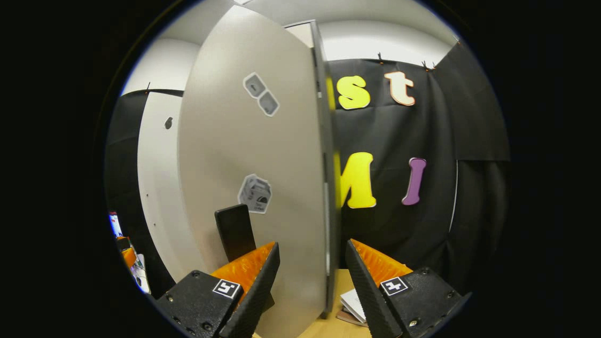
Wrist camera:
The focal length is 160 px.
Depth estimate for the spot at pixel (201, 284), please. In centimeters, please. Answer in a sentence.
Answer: In camera coordinates, the spot at pixel (201, 284) has a depth of 5.1 cm.
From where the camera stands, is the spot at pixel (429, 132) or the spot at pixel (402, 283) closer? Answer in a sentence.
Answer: For the spot at pixel (429, 132) versus the spot at pixel (402, 283), closer to the camera is the spot at pixel (402, 283).
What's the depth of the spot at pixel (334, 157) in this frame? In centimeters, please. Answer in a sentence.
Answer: In camera coordinates, the spot at pixel (334, 157) has a depth of 29.4 cm.
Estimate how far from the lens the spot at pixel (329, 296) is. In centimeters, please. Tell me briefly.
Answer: The depth of the spot at pixel (329, 296) is 30.0 cm.
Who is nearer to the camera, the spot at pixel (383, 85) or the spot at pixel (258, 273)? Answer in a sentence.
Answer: Of the two, the spot at pixel (383, 85) and the spot at pixel (258, 273), the one nearest the camera is the spot at pixel (258, 273).
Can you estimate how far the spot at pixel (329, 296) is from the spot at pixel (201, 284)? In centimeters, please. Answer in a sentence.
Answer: The estimated distance from the spot at pixel (329, 296) to the spot at pixel (201, 284) is 43.0 cm.
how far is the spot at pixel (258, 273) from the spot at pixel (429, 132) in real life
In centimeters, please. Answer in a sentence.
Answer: The direct distance between the spot at pixel (429, 132) and the spot at pixel (258, 273) works out to 102.3 cm.
